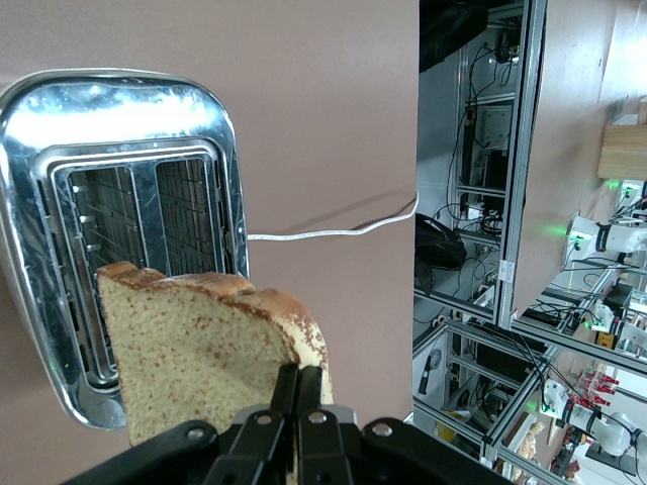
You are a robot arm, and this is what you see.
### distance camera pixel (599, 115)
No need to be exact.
6 ft.

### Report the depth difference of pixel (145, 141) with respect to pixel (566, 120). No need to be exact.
-4 ft.

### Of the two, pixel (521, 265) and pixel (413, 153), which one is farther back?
Pixel (521, 265).

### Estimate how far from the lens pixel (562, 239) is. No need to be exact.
6 ft.

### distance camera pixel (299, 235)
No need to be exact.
2 ft.

